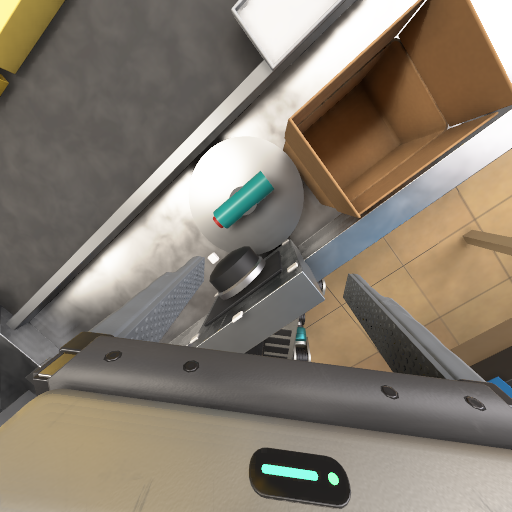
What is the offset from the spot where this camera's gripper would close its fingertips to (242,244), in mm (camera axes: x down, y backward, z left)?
(-42, -245, 44)

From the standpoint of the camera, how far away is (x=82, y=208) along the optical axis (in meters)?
0.49

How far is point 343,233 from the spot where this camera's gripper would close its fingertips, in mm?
222

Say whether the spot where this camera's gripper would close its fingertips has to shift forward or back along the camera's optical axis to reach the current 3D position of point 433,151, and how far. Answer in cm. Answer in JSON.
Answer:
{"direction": "forward", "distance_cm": 7.1}

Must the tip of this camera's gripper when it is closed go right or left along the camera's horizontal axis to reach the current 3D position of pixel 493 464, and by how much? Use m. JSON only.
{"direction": "right", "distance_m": 0.035}

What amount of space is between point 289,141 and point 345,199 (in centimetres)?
11.9

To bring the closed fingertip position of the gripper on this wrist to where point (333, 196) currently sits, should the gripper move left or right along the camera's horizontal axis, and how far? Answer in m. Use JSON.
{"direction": "right", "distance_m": 0.087}

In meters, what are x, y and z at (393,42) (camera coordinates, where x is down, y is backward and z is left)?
(-0.273, -0.289, -0.176)

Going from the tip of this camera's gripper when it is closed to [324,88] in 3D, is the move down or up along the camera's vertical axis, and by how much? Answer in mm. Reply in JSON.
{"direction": "up", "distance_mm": 203}

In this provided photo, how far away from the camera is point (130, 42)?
0.40m

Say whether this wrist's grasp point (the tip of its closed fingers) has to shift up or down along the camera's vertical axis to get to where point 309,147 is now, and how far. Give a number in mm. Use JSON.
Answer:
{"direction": "up", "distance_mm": 138}

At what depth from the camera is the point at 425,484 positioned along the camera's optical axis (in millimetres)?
44

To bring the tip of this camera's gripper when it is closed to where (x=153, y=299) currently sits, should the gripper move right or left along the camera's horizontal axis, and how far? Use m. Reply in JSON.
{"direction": "left", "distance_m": 0.072}

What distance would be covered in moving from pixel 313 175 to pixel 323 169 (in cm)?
7.2

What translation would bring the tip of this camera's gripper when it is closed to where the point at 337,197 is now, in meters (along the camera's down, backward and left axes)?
(-0.094, -0.080, -0.087)

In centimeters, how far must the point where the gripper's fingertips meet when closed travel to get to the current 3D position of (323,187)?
18.0

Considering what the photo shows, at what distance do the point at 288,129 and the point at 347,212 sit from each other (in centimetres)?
12.7

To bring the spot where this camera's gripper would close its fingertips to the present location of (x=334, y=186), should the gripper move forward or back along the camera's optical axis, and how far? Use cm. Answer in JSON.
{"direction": "forward", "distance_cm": 5.6}

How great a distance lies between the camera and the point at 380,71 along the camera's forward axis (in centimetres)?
34.5

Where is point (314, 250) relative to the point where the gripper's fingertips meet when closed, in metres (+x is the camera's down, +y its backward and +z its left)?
(-0.029, -0.189, -0.086)
